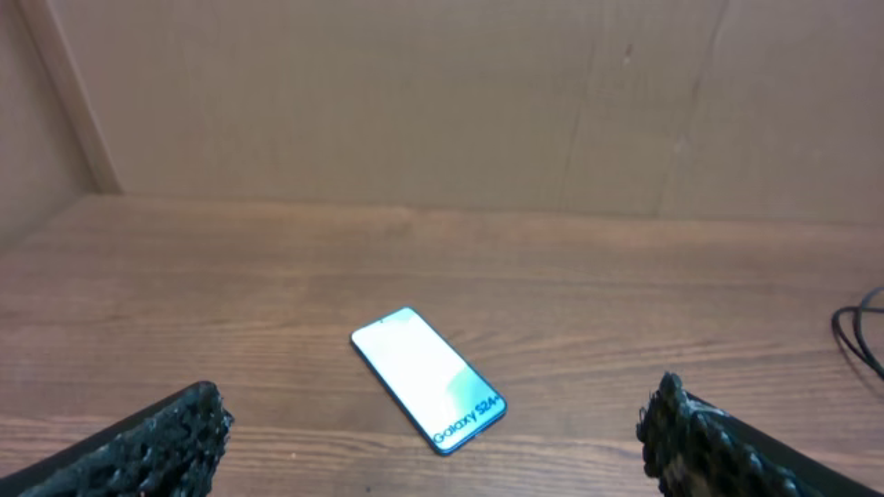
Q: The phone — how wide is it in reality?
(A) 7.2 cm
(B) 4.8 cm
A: A
